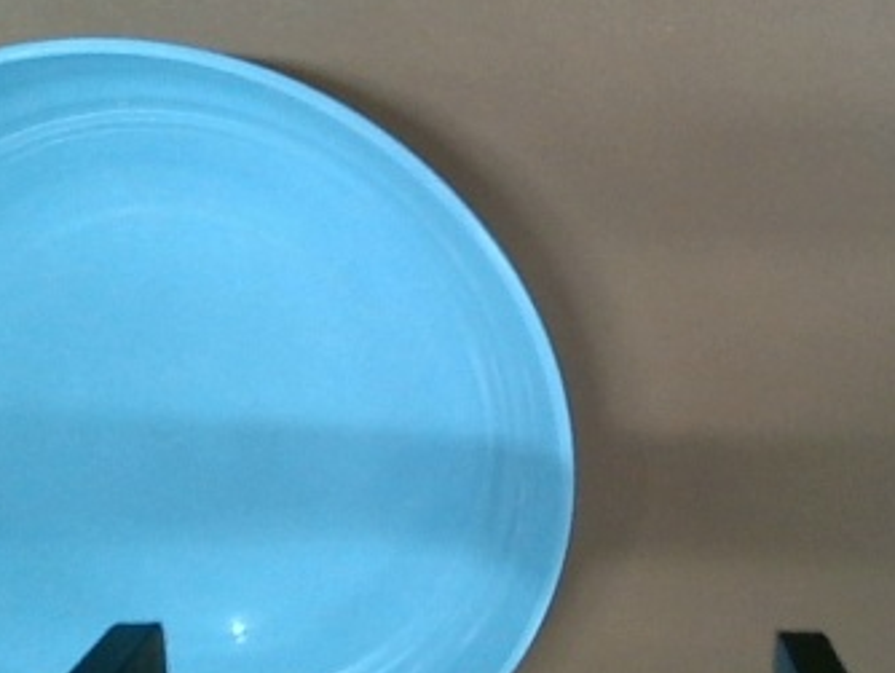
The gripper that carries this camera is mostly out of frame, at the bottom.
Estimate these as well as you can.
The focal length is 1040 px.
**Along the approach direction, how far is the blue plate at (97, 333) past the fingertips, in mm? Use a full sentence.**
In the gripper's forward direction, the gap from the tips to the blue plate at (97, 333) measures 90 mm.

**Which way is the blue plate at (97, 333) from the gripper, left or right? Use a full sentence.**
To grasp the blue plate at (97, 333), the jaws have to slide left.

